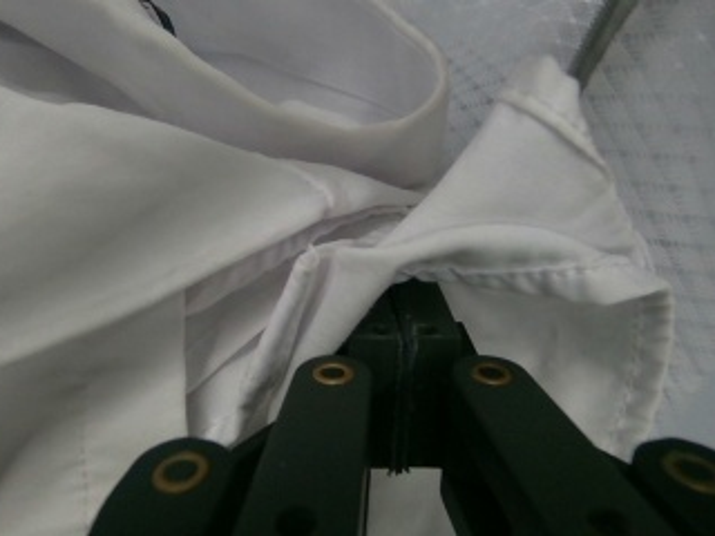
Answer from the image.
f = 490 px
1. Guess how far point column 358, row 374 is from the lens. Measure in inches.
2.8 in
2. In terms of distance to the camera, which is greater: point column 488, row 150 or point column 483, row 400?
Point column 488, row 150
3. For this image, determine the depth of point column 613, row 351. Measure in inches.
4.3 in
